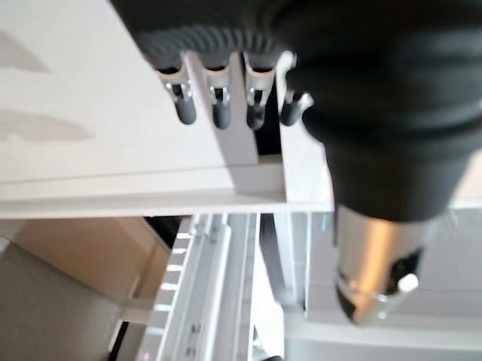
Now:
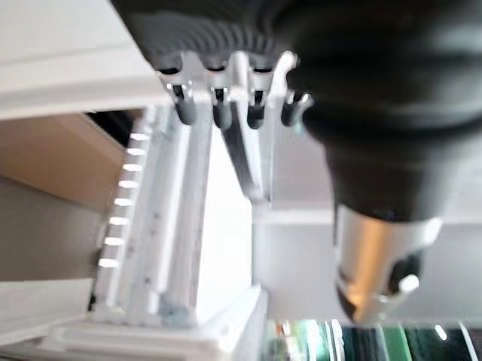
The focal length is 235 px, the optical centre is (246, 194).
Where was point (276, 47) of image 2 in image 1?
on the gripper
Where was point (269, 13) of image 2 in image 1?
on the gripper
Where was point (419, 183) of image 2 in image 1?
on the gripper
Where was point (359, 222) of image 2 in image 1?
on the gripper
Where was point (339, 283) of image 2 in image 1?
on the gripper
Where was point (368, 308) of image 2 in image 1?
on the gripper
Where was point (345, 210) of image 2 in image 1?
on the gripper
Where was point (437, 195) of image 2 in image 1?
on the gripper
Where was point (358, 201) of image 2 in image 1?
on the gripper
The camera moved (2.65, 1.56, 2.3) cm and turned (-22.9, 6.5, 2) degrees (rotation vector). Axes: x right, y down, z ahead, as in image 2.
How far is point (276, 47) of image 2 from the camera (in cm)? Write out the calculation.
In image 1: it moves with the camera, so can't triangulate
Depth by eye ≈ 6.4 cm
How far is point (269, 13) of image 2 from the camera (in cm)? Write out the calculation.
In image 1: it moves with the camera, so can't triangulate
Depth by eye ≈ 5.7 cm
